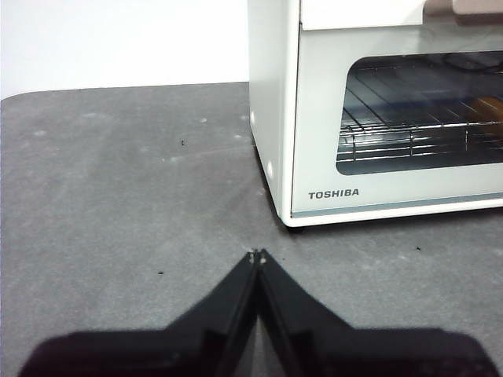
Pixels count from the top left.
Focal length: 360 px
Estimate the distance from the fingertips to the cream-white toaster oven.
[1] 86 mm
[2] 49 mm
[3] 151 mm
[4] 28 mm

3

